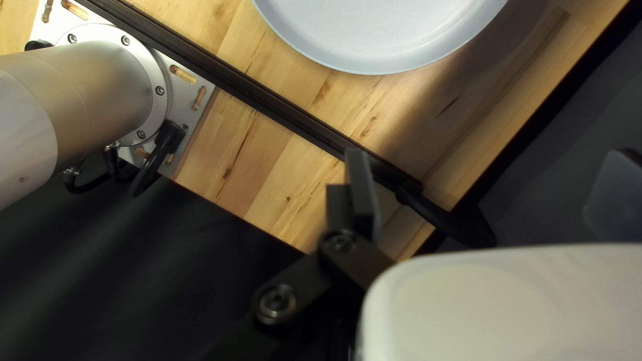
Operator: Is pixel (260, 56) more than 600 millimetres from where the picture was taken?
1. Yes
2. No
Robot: 2.
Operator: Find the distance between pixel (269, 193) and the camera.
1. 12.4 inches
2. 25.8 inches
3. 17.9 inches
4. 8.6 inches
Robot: 3.
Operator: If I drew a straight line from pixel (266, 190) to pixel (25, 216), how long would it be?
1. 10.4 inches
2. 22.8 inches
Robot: 1.
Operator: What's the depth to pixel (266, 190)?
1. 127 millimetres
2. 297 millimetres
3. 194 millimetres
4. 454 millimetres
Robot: 4.
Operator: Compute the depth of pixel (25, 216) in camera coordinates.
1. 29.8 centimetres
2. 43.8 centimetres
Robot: 2.
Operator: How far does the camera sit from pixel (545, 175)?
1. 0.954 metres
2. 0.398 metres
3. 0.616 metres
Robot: 2.
